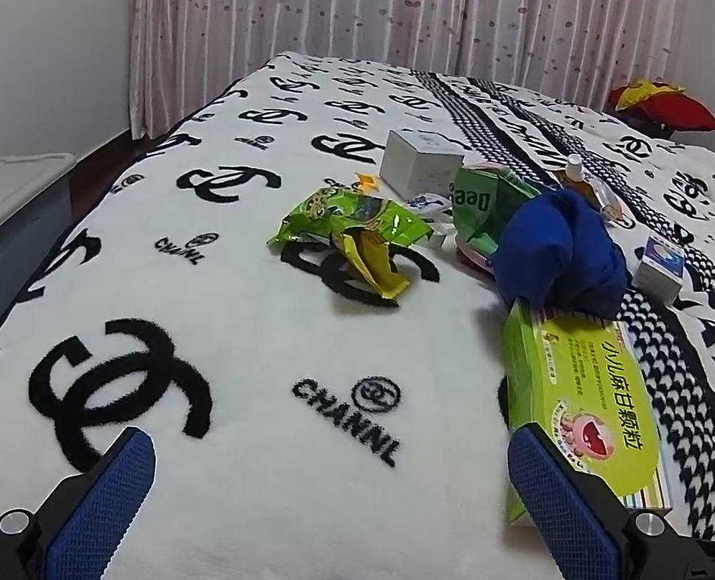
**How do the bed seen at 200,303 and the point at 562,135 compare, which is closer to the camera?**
bed seen at 200,303

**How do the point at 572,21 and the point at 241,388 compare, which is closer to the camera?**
point at 241,388

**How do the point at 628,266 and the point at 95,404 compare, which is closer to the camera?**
point at 95,404

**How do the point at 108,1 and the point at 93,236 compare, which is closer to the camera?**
point at 93,236

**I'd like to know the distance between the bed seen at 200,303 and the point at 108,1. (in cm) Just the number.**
220.4

